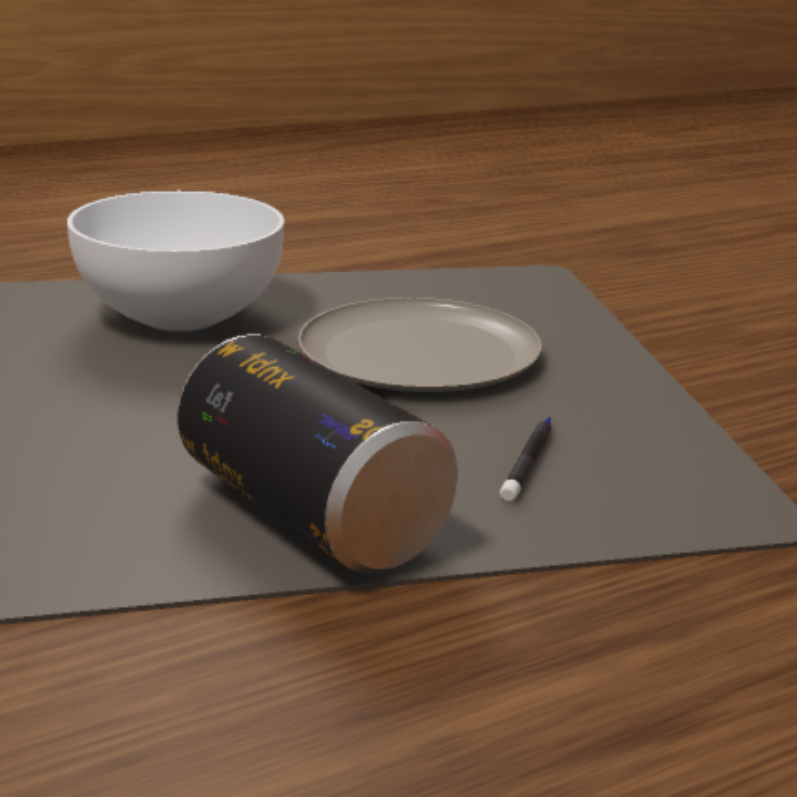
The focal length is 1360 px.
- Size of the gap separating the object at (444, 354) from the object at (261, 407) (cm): 7.1 cm
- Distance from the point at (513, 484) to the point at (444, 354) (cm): 17.0 cm
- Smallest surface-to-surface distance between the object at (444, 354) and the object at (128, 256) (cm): 3.2 cm
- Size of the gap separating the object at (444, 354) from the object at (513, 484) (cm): 4.2 cm
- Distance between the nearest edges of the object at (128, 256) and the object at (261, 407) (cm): 13.2 cm
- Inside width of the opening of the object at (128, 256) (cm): 11.5 cm
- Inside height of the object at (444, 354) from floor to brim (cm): 0.8 cm
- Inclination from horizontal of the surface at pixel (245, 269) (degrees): 82 degrees
